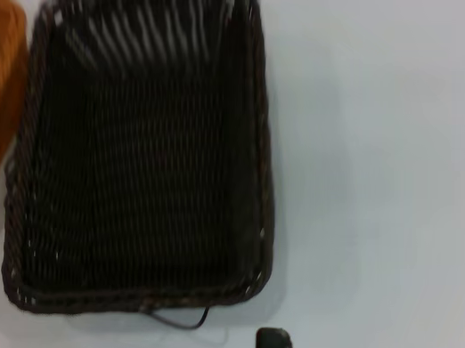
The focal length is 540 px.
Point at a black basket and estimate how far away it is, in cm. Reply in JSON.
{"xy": [139, 199], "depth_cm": 49.4}
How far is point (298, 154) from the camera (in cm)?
49.8
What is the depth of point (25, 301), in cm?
38.1
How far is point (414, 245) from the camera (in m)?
0.454
